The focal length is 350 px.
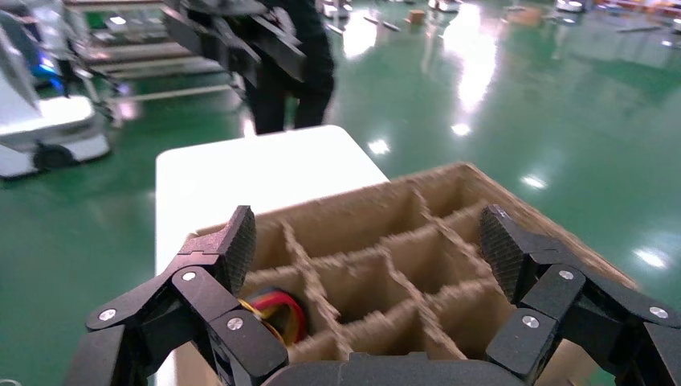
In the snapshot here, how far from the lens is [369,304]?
0.410 metres

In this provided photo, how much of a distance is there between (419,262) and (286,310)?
17.4cm

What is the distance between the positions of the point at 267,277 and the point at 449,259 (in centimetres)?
21.5

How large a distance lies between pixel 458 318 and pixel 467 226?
4.95 inches

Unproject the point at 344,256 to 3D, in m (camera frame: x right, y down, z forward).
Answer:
(0.001, 0.062, 0.366)

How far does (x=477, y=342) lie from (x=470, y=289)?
101 mm

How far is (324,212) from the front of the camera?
42.6cm

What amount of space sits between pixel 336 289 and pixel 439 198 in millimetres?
213

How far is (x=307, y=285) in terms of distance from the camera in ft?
1.148

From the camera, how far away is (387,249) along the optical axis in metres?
0.380

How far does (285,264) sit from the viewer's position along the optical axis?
0.421m

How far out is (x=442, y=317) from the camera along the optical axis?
359 mm

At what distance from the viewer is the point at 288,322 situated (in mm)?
350

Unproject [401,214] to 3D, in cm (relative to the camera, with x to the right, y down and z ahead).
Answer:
(8.0, 2.3, 48.2)

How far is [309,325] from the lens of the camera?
1.160ft

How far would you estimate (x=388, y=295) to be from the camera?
38.8 centimetres

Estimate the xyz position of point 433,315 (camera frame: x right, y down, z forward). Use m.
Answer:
(0.087, 0.114, 0.336)
